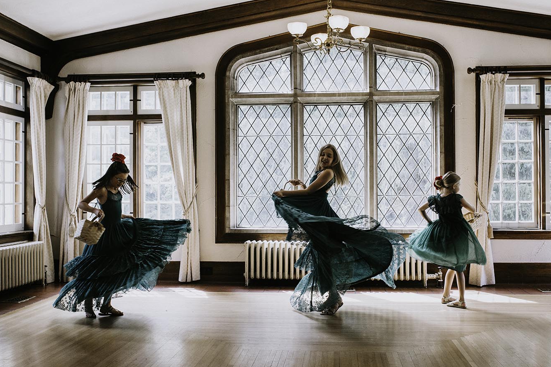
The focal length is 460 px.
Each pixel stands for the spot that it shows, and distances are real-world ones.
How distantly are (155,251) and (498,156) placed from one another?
4.67m

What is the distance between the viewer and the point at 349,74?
6.59m

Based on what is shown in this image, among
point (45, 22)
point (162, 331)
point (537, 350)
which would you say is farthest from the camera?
point (45, 22)

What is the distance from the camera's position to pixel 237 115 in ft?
22.0

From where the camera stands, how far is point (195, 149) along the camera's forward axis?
6.55 meters

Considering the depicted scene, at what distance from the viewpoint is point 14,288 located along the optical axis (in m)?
5.93

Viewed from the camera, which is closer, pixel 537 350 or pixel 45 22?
pixel 537 350

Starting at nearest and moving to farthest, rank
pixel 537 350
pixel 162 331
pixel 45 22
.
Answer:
pixel 537 350 → pixel 162 331 → pixel 45 22

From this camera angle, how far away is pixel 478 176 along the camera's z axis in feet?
20.2

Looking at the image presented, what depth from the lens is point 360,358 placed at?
3331 mm

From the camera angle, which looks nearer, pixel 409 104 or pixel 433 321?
pixel 433 321

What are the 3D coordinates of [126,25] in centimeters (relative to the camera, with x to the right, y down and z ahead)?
(-210, -223, 654)

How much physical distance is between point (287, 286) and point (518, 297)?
9.34 ft

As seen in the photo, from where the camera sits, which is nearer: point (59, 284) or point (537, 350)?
point (537, 350)

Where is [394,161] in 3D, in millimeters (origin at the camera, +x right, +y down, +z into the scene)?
(1694, -313, 6484)

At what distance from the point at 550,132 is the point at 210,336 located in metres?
5.39

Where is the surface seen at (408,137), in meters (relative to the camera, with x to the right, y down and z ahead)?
(1.89, -0.65, 6.48)

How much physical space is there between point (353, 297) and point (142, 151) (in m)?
3.70

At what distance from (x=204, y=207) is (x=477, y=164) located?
384 cm

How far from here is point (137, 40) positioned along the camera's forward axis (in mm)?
6647

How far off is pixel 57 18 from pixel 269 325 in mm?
4814

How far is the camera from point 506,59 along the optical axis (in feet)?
20.5

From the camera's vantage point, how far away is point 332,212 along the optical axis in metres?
4.68
